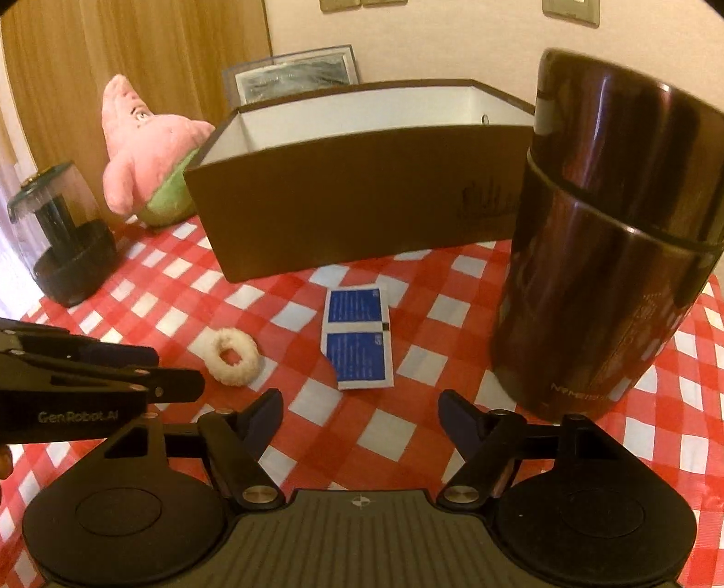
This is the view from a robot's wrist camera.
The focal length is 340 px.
How far does the spot at pixel (455, 69) lie from the point of view of this shot (m)?
0.447
How far does the brown box @ (352, 202) lie from the point of view of this shot (m)?
0.267
How far does the tall dark canister @ (614, 248) lie from the point of view of this shot (m)?
0.102
How far does the spot at pixel (485, 217) lie from the point of view of this shot (m)?
0.294
How far does the white fluffy scrunchie @ (234, 356) lie from the point of view of this shot (m)?
0.247
How far does the spot at pixel (296, 175) lie from the point of view of this shot (m)?
0.242
What depth would a depth sensor at the camera report for the spot at pixel (485, 462) (m)?
0.067
Roughly how far is the white fluffy scrunchie @ (234, 356) from the brown box @ (352, 202) in the actual scene (m)?
0.151
